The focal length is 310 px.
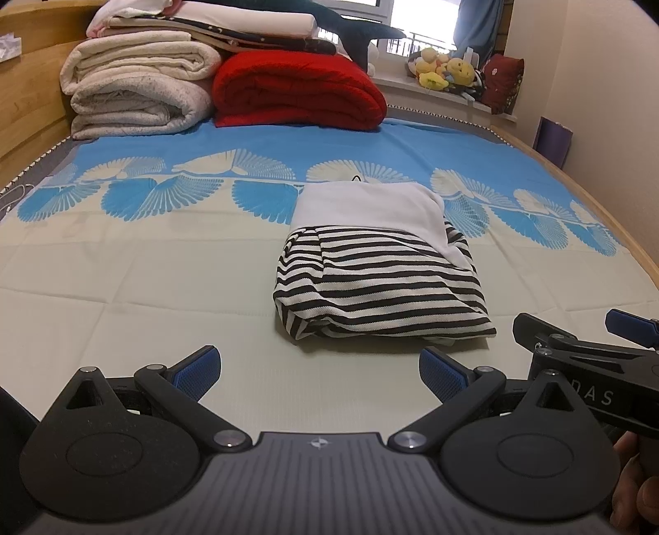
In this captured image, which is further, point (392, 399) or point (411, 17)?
point (411, 17)

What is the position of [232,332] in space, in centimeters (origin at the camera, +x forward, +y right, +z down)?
(33.2, -10.1, 6.6)

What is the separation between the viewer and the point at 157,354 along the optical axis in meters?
0.29

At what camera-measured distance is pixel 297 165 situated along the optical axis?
2.230 feet

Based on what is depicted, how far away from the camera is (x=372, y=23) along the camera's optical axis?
0.81 metres

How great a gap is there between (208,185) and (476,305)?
520 millimetres

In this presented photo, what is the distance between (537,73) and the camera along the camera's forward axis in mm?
1117

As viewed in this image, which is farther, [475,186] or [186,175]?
[475,186]

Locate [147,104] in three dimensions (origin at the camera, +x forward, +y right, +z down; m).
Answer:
(0.755, -0.560, -0.544)

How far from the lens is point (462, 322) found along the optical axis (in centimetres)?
32.4

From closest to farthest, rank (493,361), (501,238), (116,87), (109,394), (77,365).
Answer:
(109,394)
(77,365)
(493,361)
(501,238)
(116,87)

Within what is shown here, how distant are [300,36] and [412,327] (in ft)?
3.17

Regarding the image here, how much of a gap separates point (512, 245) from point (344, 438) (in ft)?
2.03

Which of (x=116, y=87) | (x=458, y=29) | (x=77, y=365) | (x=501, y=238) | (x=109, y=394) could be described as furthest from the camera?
(x=458, y=29)

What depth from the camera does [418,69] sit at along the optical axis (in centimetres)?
134.6

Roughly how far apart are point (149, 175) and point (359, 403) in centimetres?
62.9

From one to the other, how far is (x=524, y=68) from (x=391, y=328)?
1781 millimetres

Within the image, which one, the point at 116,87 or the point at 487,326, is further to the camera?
the point at 116,87

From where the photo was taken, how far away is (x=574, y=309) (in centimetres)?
41.5

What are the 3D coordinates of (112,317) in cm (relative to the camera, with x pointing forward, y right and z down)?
(31.7, -26.2, 5.3)

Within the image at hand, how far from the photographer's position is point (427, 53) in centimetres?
131.6

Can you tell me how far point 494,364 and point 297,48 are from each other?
102.7 centimetres

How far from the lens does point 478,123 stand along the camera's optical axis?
140.4 cm
